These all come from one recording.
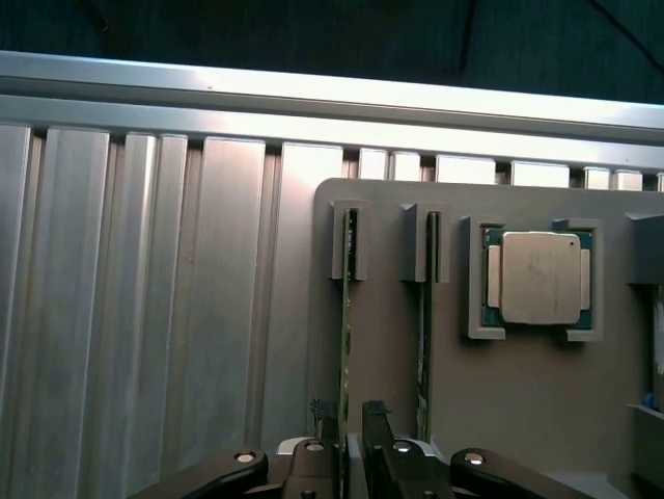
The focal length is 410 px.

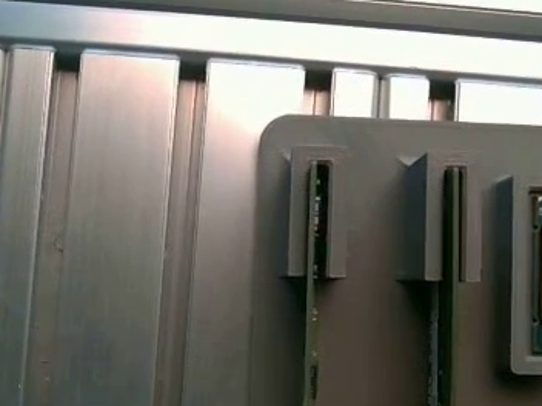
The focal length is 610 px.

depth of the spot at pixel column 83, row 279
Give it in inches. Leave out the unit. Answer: 7.4
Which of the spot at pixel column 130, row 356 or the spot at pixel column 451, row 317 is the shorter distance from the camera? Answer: spot at pixel column 451, row 317
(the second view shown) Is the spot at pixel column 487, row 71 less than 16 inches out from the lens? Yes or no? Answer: Yes
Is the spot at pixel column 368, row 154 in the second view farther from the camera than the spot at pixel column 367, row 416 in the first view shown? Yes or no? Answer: Yes
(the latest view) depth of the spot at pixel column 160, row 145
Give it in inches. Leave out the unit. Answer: 7.6
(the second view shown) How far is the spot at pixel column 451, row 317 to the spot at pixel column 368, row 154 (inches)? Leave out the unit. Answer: 2.3
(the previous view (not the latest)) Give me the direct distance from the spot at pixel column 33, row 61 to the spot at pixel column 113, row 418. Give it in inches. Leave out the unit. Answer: 7.3
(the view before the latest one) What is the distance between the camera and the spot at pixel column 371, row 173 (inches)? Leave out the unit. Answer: 8.3
